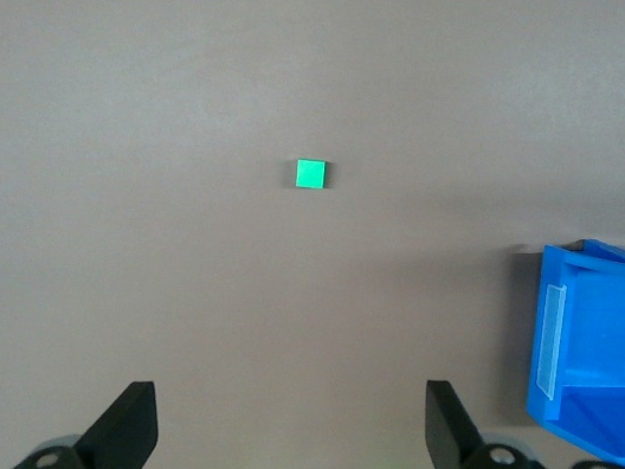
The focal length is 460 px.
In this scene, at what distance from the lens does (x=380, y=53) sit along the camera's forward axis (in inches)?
23.23

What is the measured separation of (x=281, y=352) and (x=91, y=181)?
36.4 cm

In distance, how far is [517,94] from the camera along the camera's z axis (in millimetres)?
588

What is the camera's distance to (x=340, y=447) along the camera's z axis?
70.4 centimetres

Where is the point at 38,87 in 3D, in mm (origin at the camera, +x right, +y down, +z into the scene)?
(-373, -200, 627)

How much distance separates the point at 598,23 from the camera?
56.4cm

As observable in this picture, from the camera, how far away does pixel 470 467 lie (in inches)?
4.08

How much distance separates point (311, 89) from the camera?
605 millimetres

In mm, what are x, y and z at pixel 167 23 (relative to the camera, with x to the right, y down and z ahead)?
(-189, -275, 600)

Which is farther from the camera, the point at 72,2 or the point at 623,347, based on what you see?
the point at 623,347

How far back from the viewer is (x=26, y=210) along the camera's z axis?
66.3 centimetres

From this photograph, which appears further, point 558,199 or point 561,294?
point 558,199

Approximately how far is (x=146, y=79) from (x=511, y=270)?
56.3cm

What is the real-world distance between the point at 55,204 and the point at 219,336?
303 millimetres

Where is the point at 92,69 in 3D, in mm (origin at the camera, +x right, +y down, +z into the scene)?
(-294, -221, 618)

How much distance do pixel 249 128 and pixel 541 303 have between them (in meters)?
0.46

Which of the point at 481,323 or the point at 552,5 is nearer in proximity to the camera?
the point at 552,5

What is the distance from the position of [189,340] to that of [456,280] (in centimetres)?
39.9

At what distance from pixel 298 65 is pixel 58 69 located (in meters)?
0.33

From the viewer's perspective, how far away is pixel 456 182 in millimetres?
615

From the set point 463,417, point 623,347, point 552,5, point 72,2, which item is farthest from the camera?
point 623,347

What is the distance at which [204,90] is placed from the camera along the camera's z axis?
0.61 meters

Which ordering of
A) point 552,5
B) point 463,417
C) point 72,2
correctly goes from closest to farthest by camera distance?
point 463,417 → point 552,5 → point 72,2
